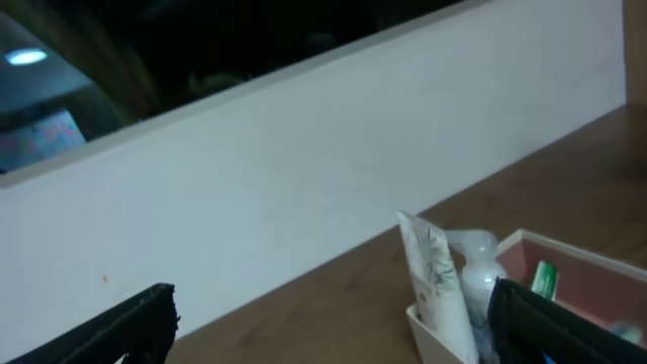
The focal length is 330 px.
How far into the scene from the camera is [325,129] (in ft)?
2.000

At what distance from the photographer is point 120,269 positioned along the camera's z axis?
0.551 m

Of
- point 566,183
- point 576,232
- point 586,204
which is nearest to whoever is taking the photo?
point 576,232

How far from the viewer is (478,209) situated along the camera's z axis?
65.2cm

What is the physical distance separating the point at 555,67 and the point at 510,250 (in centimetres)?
58.4

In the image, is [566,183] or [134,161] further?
[566,183]

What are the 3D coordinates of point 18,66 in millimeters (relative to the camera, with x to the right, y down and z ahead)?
(-432, -164, 458)

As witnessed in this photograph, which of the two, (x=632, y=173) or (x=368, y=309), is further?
(x=632, y=173)

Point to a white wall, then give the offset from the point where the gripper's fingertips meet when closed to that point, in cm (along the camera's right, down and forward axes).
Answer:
(302, 192), offset (-4.2, -1.5, 52.8)

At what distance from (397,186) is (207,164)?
1.236ft

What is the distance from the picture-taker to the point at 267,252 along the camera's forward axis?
62.7cm

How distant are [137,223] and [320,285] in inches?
13.13

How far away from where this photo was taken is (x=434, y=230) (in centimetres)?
28.1

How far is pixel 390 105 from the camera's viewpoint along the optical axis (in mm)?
642

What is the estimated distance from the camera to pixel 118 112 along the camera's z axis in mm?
504

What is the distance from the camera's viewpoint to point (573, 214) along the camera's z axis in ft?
1.792

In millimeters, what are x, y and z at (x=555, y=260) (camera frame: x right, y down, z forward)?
(271, 91, 384)

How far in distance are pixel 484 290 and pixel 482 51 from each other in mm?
560
